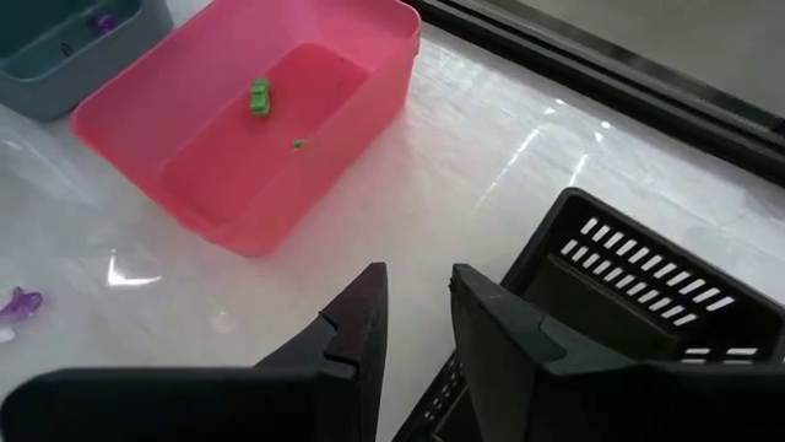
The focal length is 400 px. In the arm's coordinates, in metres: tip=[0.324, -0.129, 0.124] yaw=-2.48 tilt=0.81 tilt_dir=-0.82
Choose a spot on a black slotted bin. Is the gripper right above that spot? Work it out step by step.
Black slotted bin: at (638, 270)
Where the gripper would land: (429, 351)
Gap right in the picture ~ 0.112 m
Gap up in the picture ~ 0.036 m
Picture right, in the arm's axes = (cos(yaw), sin(yaw)) = (cos(-2.48), sin(-2.48)) = (-0.789, -0.614)
Picture up, in the arm's axes = (-sin(yaw), cos(yaw)) = (0.614, -0.789)
Move = gap right * picture right + gap up * picture up = 0.112 * (-0.789, -0.614) + 0.036 * (0.614, -0.789) = (-0.066, -0.097) m
Target = tip + move = (0.324, -0.129) + (-0.066, -0.097) = (0.258, -0.226) m
Distance to move = sqrt((-0.066)**2 + (-0.097)**2) = 0.117 m
Lined up (within 0.02 m)? 0.117 >= 0.02, so no
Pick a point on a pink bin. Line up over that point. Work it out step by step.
Pink bin: at (245, 135)
Where the gripper would land: (429, 351)
Gap right in the picture ~ -0.128 m
Gap up in the picture ~ 0.149 m
Picture right, in the arm's axes = (cos(yaw), sin(yaw)) = (cos(-2.48), sin(-2.48)) = (-0.789, -0.614)
Picture up, in the arm's axes = (-sin(yaw), cos(yaw)) = (0.614, -0.789)
Move = gap right * picture right + gap up * picture up = -0.128 * (-0.789, -0.614) + 0.149 * (0.614, -0.789) = (0.192, -0.039) m
Target = tip + move = (0.324, -0.129) + (0.192, -0.039) = (0.516, -0.168) m
Distance to move = sqrt(0.192**2 + (-0.039)**2) = 0.196 m
Already lined up (within 0.02 m)? 0.196 >= 0.02, so no
